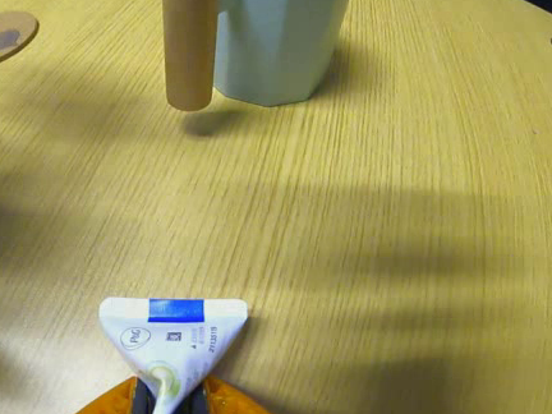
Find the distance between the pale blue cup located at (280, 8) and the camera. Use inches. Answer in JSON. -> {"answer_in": 6.4}
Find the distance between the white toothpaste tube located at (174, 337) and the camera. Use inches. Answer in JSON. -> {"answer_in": 5.0}
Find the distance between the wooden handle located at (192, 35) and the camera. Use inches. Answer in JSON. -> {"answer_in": 5.8}
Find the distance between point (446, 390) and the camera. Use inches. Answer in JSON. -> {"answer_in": 5.7}
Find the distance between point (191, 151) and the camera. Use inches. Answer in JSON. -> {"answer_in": 7.3}
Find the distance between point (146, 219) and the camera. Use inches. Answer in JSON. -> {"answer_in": 6.4}
